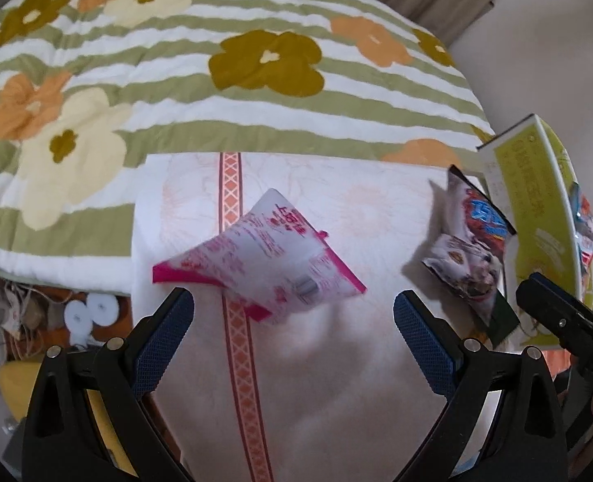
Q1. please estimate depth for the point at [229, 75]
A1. Approx. 41.6 cm.

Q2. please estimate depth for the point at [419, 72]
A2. Approx. 63.4 cm.

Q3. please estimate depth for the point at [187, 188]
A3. Approx. 17.7 cm.

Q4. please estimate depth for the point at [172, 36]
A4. Approx. 39.9 cm.

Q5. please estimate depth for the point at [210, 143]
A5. Approx. 35.4 cm.

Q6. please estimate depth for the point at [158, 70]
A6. Approx. 37.1 cm.

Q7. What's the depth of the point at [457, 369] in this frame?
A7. Approx. 6.4 cm.

